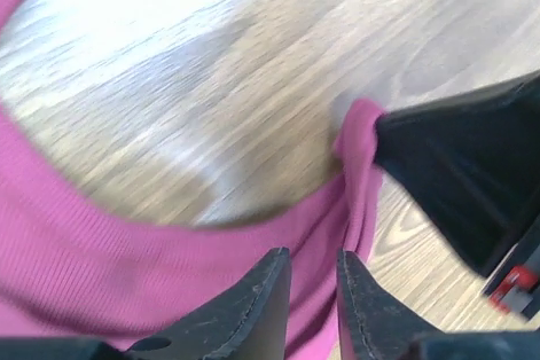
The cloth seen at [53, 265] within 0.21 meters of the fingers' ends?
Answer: Yes.
